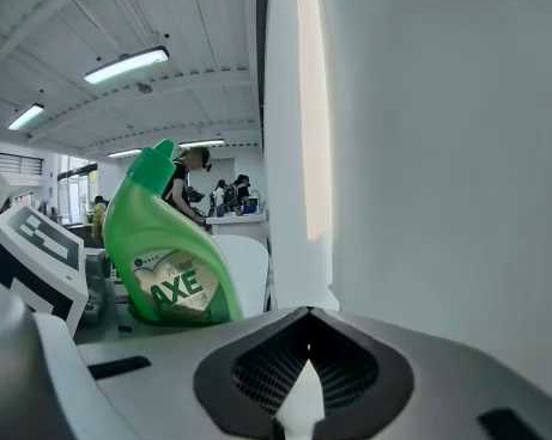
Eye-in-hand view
Q: Distance of the pale label at (176,285) from camera < 21 centimeters? Answer yes or no.
A: yes
Q: I'd like the distance from the camera to the surface at (456,133). Reply in plain English.
A: Somewhere near 10.8 centimeters.
Q: What's the camera's distance to the surface at (460,270)? Reply in plain English.
A: 11.5 centimeters, roughly.
